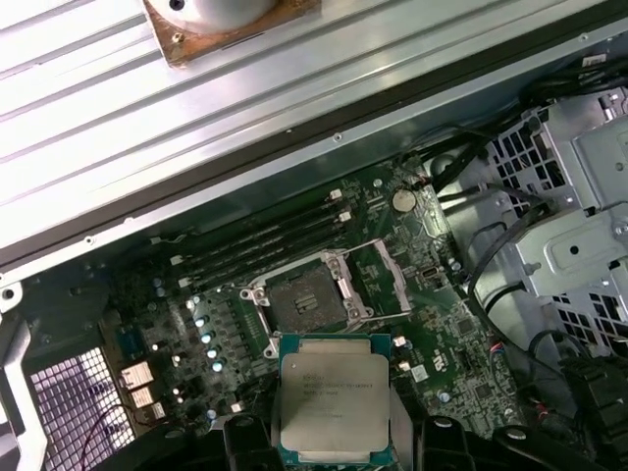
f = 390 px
(1) What's the range from the camera to the point at [478, 154]? (in centimeters) Round it.
Solution: 36 cm, roughly.
(2) Estimate, in the real 3D scene, the distance from the point at [351, 220] to the motherboard at [431, 334]. (in centimeters) Round it.
Solution: Roughly 12 cm.
(3) Less than 20 cm from the camera: is that where the motherboard at [431, 334] is? Return a boolean.
Solution: False
(4) Depth estimate for the point at [351, 220], please. (in centimeters) Round it.
Solution: The point at [351, 220] sits about 34 cm away.
(5) How far is the point at [232, 71] from me, looking through this camera? (in centimeters) Round it.
Solution: Somewhere near 37 cm.
(6) Distance from the point at [442, 351] to the point at [216, 411]? (in centimeters) Round it.
Solution: The distance is about 20 cm.
(7) Tell me how far into the scene the point at [440, 194] sits, measured from the camera. (in centimeters) Round it.
Solution: That's 36 cm.
